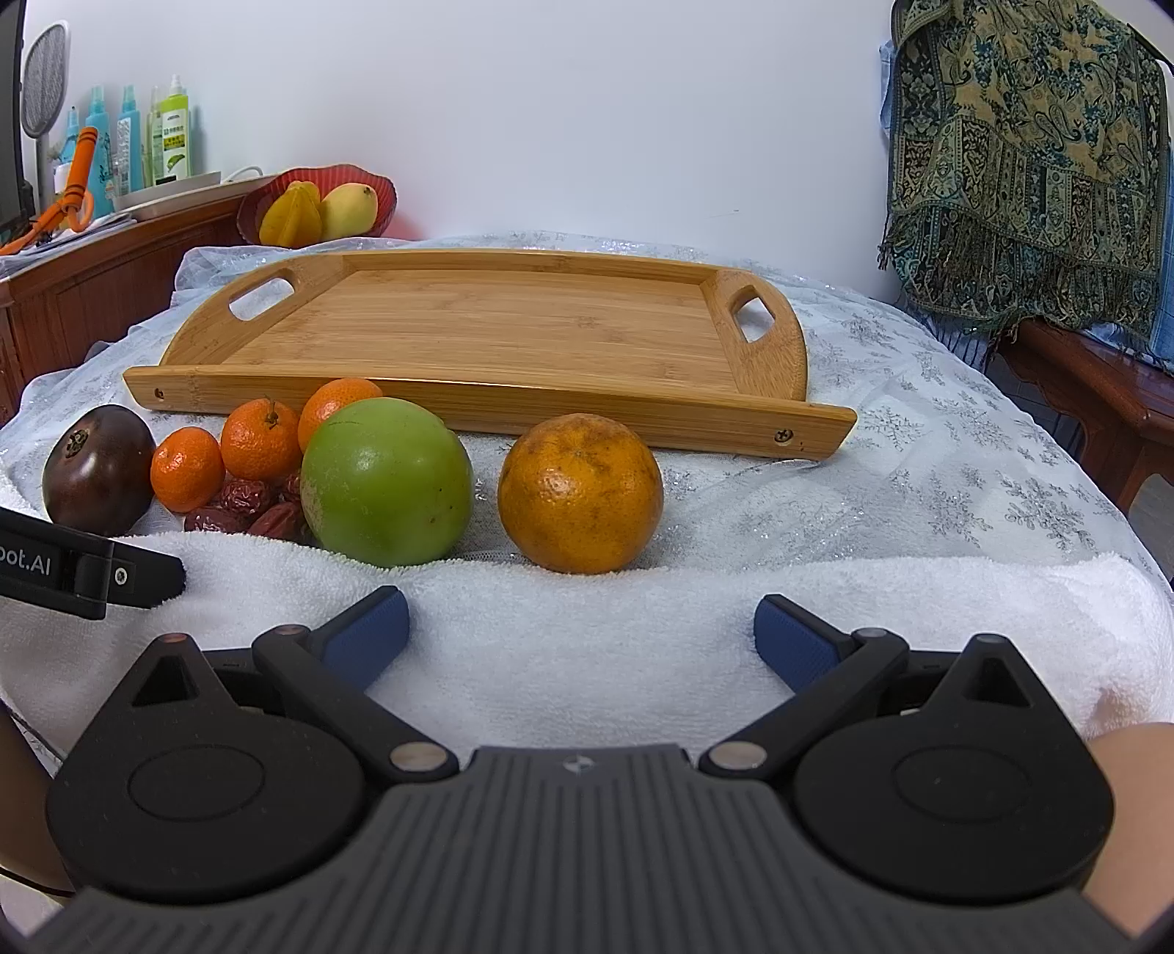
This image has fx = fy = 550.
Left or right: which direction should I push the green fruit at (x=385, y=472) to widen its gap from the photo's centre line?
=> Left.
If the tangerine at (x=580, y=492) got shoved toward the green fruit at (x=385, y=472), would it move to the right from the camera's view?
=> No.
